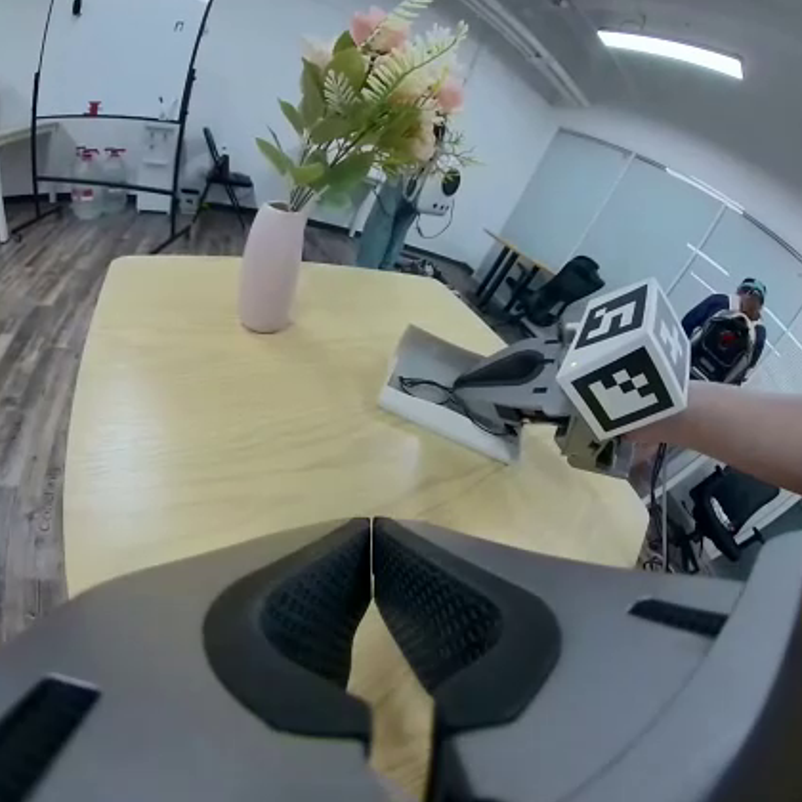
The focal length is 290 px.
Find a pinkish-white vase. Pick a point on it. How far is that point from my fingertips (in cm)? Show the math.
Where the fingertips would meet: at (391, 511), depth ≈ 11.0 cm
Pinkish-white vase: at (270, 264), depth ≈ 25.0 cm
Forward = object depth - fingertip depth = 25.0 - 11.0 = 14.0 cm
Right of the fingertips ≈ -10.1 cm
Down from the fingertips ≈ -15.8 cm
Distance = √(forward² + right² + down²) = √(14.0² + (-10.1)² + (-15.8)²) = 23.4 cm
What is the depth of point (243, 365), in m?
0.262
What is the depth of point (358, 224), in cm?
310.7
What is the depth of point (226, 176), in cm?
202.9
